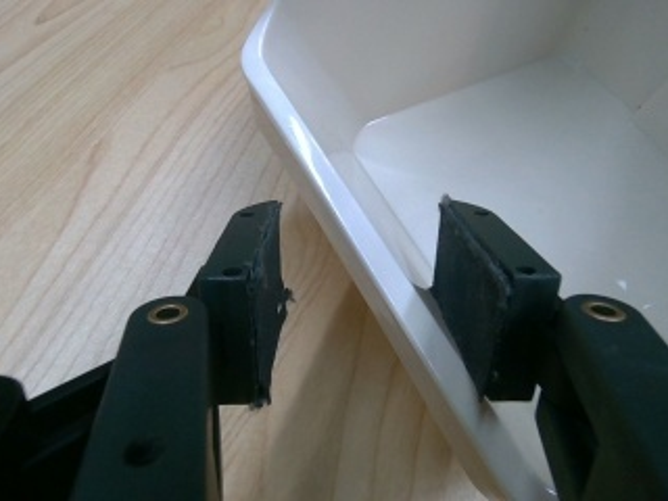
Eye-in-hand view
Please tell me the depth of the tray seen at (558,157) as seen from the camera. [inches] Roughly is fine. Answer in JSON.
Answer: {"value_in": 7}
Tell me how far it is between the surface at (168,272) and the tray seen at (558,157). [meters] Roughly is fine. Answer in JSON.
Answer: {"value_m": 0.16}
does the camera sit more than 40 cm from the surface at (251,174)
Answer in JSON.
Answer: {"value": false}
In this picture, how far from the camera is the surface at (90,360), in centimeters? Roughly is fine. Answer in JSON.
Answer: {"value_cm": 13}
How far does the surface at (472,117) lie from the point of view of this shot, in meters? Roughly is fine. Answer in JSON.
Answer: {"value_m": 0.19}
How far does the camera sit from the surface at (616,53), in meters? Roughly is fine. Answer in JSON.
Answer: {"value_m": 0.19}
